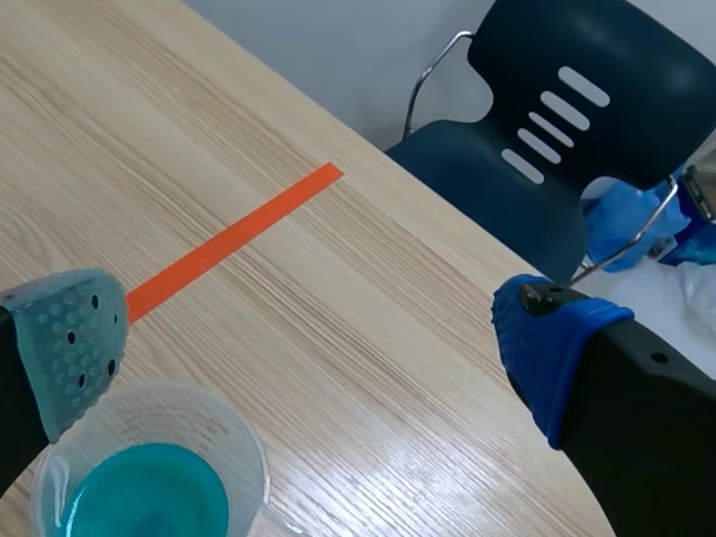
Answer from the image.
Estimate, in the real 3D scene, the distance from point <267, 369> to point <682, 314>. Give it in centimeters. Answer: 221.8 cm
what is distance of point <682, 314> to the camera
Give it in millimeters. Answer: 2119 mm
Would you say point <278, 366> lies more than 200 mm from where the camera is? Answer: yes
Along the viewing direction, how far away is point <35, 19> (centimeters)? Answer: 49.3 cm
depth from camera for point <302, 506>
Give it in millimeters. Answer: 319 mm
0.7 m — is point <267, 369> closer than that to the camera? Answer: yes
